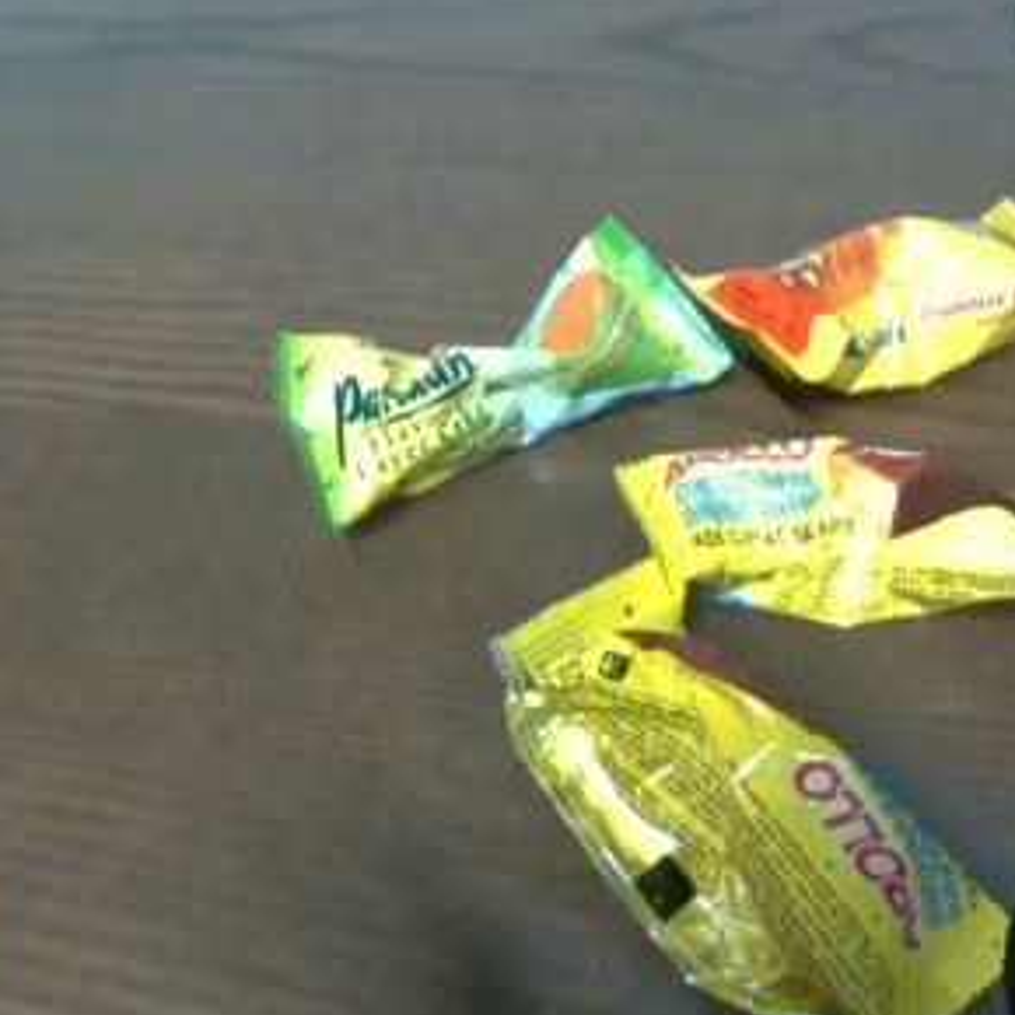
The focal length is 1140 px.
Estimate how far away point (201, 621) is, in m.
0.28
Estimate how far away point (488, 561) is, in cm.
29.2
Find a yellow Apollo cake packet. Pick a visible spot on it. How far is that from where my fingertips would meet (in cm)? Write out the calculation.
Where the fingertips would meet: at (469, 901), depth ≈ 9.5 cm
Yellow Apollo cake packet: at (810, 904), depth ≈ 19.8 cm
Ahead = object depth - fingertip depth = 19.8 - 9.5 = 10.3 cm
Right of the fingertips ≈ 5.8 cm
Down from the fingertips ≈ 3.7 cm
Straight-line distance = √(ahead² + right² + down²) = √(10.3² + 5.8² + 3.7²) = 12.4 cm
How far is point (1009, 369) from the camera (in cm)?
33.1
